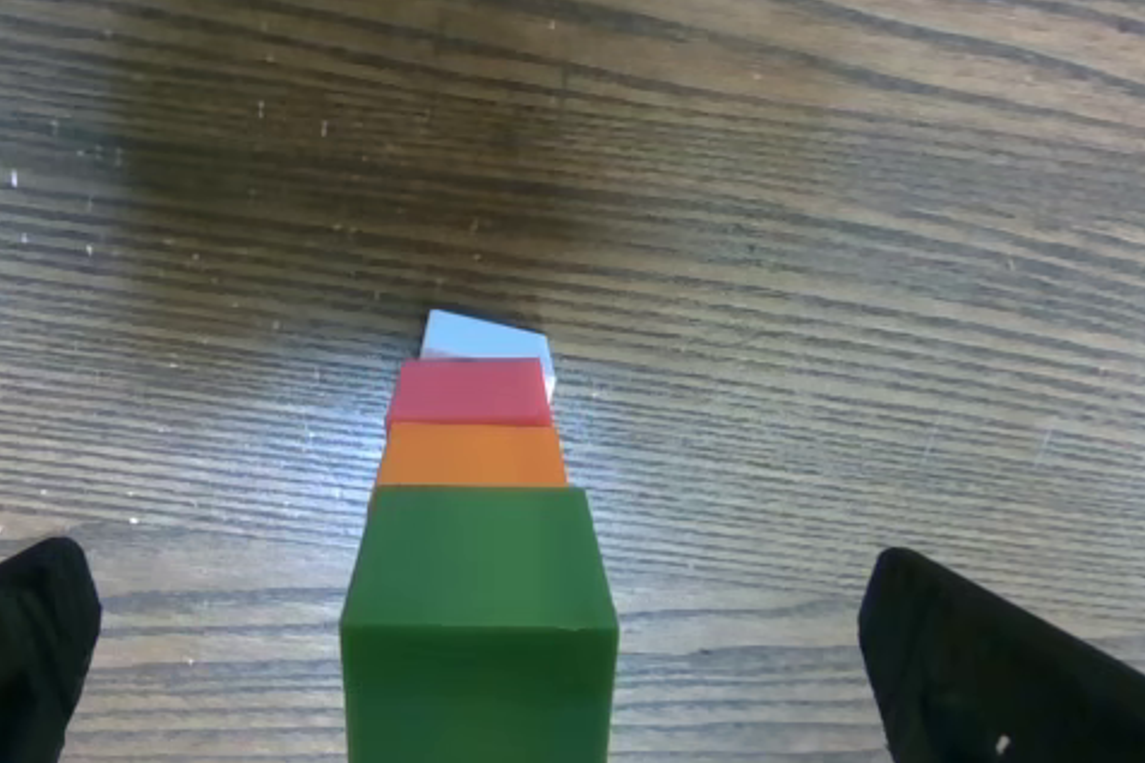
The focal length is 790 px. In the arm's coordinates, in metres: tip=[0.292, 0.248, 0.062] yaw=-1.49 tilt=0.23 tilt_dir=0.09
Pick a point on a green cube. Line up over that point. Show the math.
Green cube: pixel (478, 603)
Where the gripper would land: (476, 587)
Gap right in the image ≈ 0.001 m
Gap up in the image ≈ 0.011 m (measured parallel to the ground, though from here the point appears below the landing spot)
Image right, in the arm's axes = (cos(yaw), sin(yaw)) = (cos(-1.49), sin(-1.49)) = (0.081, -0.997)
Image up, in the arm's axes = (-sin(yaw), cos(yaw)) = (0.997, 0.081)
Move = gap right × image right + gap up × image up = 0.001 × (0.081, -0.997) + 0.011 × (0.997, 0.081) = (0.011, 0.000) m
Target = tip + move = (0.292, 0.248) + (0.011, 0.000) = (0.303, 0.248) m
Length of the move = √(0.011² + 0.000²) = 0.011 m
Lined up before the move (within 0.02 m)? 0.011 < 0.02, so yes
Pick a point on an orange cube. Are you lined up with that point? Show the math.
Orange cube: pixel (469, 457)
Where the gripper would land: (476, 587)
Gap right in the image ≈ -0.001 m
Gap up in the image ≈ 0.012 m
Image right, in the arm's axes = (cos(yaw), sin(yaw)) = (cos(-1.49), sin(-1.49)) = (0.081, -0.997)
Image up, in the arm's axes = (-sin(yaw), cos(yaw)) = (0.997, 0.081)
Move = gap right × image right + gap up × image up = -0.001 × (0.081, -0.997) + 0.012 × (0.997, 0.081) = (0.012, 0.002) m
Target = tip + move = (0.292, 0.248) + (0.012, 0.002) = (0.304, 0.250) m
Length of the move = √(0.012² + 0.002²) = 0.012 m
Lined up (within 0.02 m)? 0.012 < 0.02, so yes
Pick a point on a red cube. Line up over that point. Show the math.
Red cube: pixel (474, 392)
Where the gripper would land: (476, 587)
Gap right in the image ≈ -0.001 m
Gap up in the image ≈ 0.014 m
Image right, in the arm's axes = (cos(yaw), sin(yaw)) = (cos(-1.49), sin(-1.49)) = (0.081, -0.997)
Image up, in the arm's axes = (-sin(yaw), cos(yaw)) = (0.997, 0.081)
Move = gap right × image right + gap up × image up = -0.001 × (0.081, -0.997) + 0.014 × (0.997, 0.081) = (0.014, 0.002) m
Target = tip + move = (0.292, 0.248) + (0.014, 0.002) = (0.306, 0.250) m
Length of the move = √(0.014² + 0.002²) = 0.014 m
Lined up before the move (within 0.02 m)? 0.014 < 0.02, so yes
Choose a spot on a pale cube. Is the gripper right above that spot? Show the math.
Pale cube: pixel (488, 339)
Where the gripper would land: (476, 587)
Gap right in the image ≈ 0.002 m
Gap up in the image ≈ 0.013 m
Image right, in the arm's axes = (cos(yaw), sin(yaw)) = (cos(-1.49), sin(-1.49)) = (0.081, -0.997)
Image up, in the arm's axes = (-sin(yaw), cos(yaw)) = (0.997, 0.081)
Move = gap right × image right + gap up × image up = 0.002 × (0.081, -0.997) + 0.013 × (0.997, 0.081) = (0.013, -0.001) m
Target = tip + move = (0.292, 0.248) + (0.013, -0.001) = (0.305, 0.247) m
Length of the move = √(0.013² + (-0.001)²) = 0.013 m
Lined up (within 0.02 m)? 0.013 < 0.02, so yes
